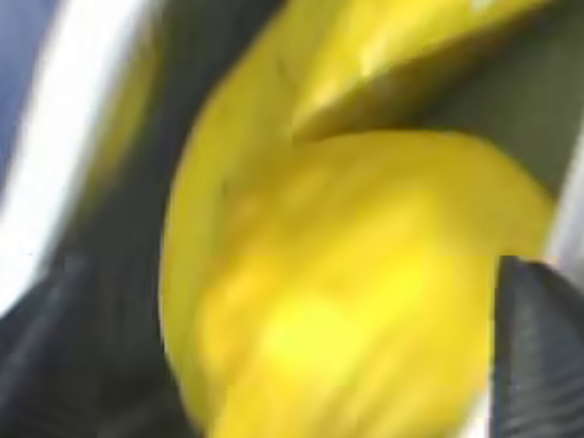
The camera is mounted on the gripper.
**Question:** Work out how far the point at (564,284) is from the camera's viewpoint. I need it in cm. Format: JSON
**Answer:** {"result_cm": 11.2}

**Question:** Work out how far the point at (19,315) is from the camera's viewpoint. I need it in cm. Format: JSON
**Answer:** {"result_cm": 10.4}

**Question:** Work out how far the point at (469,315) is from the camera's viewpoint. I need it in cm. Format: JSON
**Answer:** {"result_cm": 11.8}

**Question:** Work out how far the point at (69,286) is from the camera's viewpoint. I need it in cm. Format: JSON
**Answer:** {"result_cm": 11.1}

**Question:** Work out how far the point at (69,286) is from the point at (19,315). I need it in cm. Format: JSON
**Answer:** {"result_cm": 0.8}

